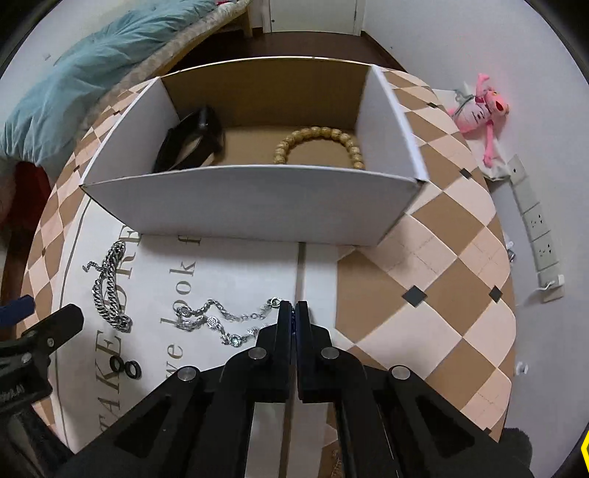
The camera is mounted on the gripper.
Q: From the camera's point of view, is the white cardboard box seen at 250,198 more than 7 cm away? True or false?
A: True.
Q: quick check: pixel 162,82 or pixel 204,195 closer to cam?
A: Pixel 204,195.
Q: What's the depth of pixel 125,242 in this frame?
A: ~14.6 cm.
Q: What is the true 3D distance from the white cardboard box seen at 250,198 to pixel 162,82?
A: ~15.3 cm.
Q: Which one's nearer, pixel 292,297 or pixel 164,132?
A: Pixel 292,297.
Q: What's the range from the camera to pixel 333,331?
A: ~12.4 cm.
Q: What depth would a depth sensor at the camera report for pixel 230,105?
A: ~16.1 cm.
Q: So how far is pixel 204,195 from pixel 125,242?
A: ~10.7 cm.
